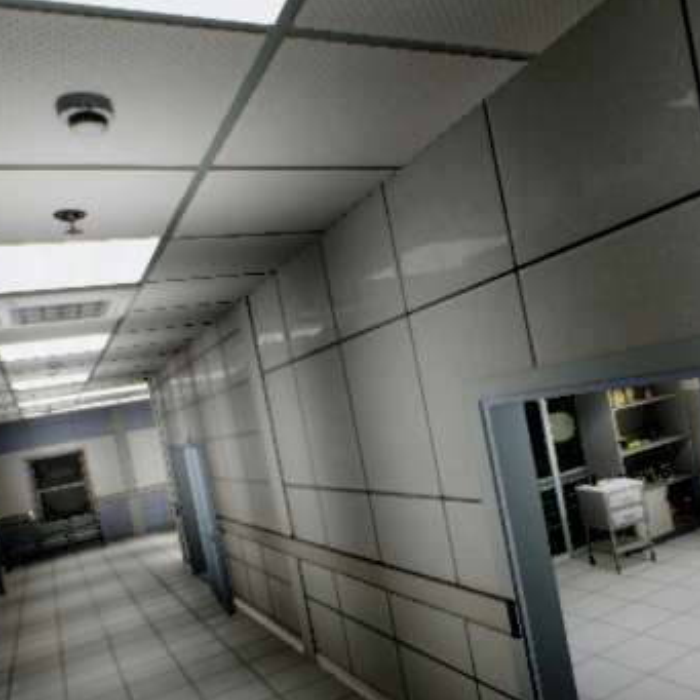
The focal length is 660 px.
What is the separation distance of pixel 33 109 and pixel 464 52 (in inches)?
56.0

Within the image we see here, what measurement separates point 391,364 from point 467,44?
185 cm

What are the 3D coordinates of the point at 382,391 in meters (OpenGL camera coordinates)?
(0.21, -0.26, -3.88)

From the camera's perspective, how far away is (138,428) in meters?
17.0

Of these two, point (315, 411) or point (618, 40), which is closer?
point (618, 40)

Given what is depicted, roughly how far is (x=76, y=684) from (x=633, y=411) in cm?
680

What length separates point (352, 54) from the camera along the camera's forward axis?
2.21 metres

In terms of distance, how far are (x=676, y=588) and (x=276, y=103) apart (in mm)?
5416

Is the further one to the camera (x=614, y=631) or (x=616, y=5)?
(x=614, y=631)

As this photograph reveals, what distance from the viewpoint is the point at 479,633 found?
10.7ft

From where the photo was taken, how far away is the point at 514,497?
2.94 metres

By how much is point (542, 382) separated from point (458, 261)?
2.49 feet

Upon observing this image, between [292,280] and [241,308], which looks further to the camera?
[241,308]

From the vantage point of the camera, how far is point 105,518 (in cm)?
1631

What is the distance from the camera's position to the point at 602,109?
2.22 m

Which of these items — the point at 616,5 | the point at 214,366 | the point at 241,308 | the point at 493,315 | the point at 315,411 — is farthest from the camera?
the point at 214,366

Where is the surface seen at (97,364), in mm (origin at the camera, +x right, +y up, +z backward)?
(-3155, -232, -8595)

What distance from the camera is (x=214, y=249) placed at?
13.8ft

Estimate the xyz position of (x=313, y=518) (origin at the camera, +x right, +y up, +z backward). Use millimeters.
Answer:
(-282, -1387, -5258)

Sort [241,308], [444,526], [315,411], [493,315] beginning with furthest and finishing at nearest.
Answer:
[241,308]
[315,411]
[444,526]
[493,315]

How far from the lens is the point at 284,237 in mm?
4207

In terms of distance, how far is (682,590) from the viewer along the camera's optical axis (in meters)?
5.50

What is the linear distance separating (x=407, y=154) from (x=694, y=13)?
1463 mm
